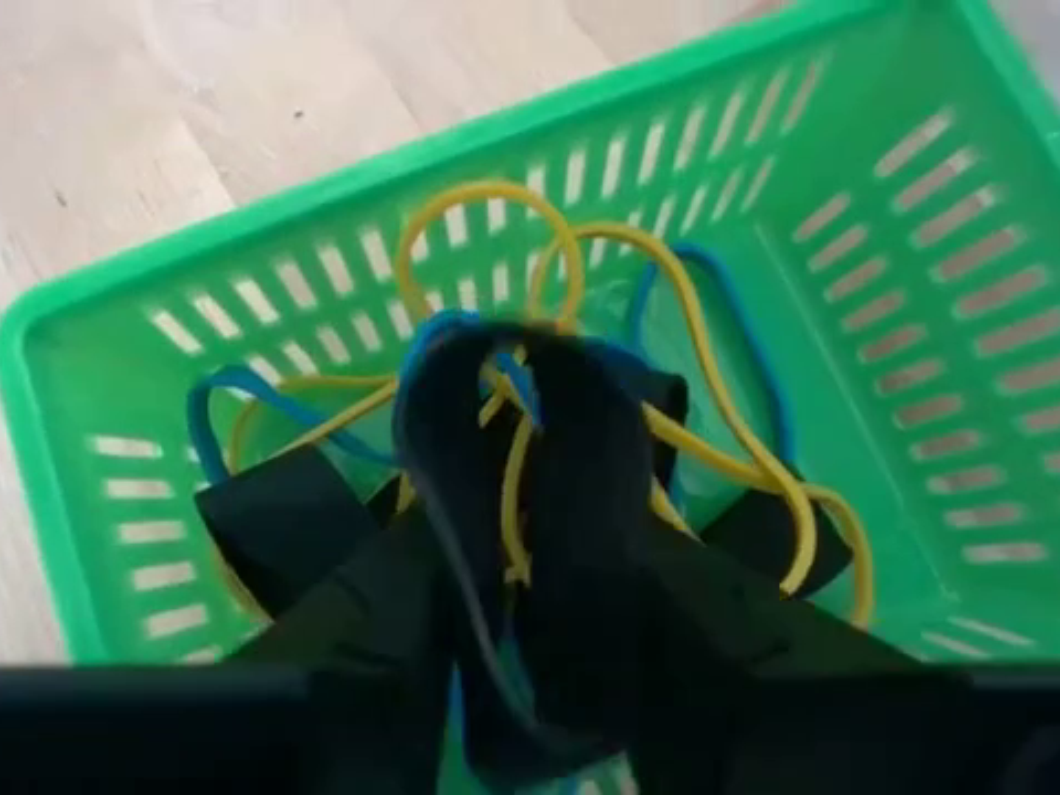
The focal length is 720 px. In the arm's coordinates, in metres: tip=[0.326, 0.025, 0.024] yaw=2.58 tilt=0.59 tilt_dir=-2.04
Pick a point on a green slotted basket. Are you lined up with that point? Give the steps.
Green slotted basket: pixel (924, 288)
Going straight down, the gripper lands at: (530, 518)
Gap right in the picture ≈ 0.071 m
Gap up in the picture ≈ 0.041 m
Picture right, in the arm's axes = (cos(yaw), sin(yaw)) = (cos(2.58), sin(2.58)) = (-0.846, 0.533)
Picture up, in the arm's axes = (-sin(yaw), cos(yaw)) = (-0.533, -0.846)
Move = gap right × picture right + gap up × picture up = 0.071 × (-0.846, 0.533) + 0.041 × (-0.533, -0.846) = (-0.082, 0.003) m
Goal = tip + move = (0.326, 0.025) + (-0.082, 0.003) = (0.244, 0.028) m
Length of the move = √((-0.082)² + 0.003²) = 0.082 m
Lined up (within 0.02 m)? 0.082 ≥ 0.02, so no
